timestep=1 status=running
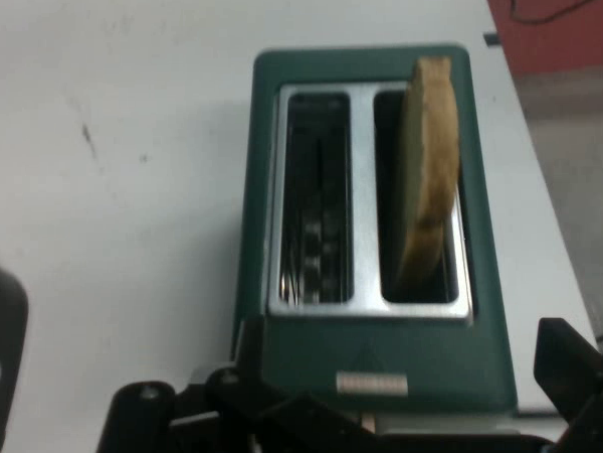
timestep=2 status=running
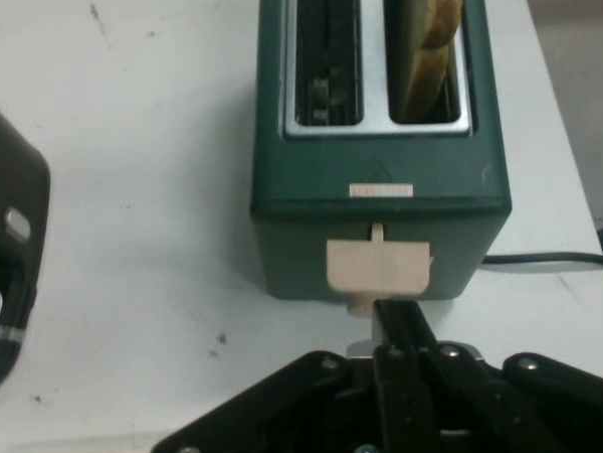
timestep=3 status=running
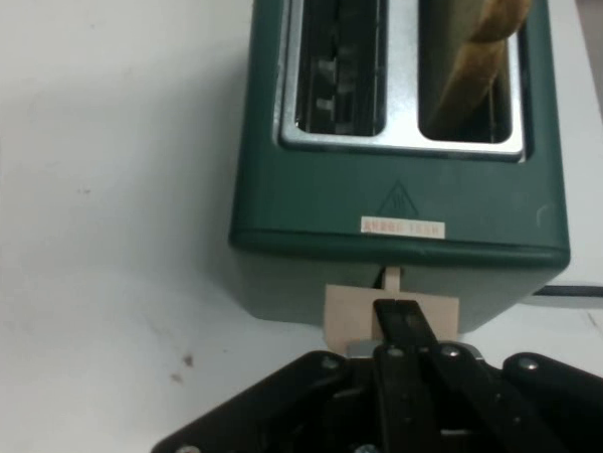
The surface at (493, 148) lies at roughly 0.23 m from the camera.
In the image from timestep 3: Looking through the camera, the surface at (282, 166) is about 0.22 m away.
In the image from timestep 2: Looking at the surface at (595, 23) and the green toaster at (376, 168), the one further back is the surface at (595, 23).
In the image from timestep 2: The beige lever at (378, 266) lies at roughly 0.30 m from the camera.
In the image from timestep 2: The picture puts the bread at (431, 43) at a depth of 0.29 m.
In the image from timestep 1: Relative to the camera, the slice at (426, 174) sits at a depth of 0.26 m.
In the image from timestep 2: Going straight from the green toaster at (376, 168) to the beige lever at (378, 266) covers 0.05 m.
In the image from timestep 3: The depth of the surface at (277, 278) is 0.26 m.
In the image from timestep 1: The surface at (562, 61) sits 1.37 m from the camera.
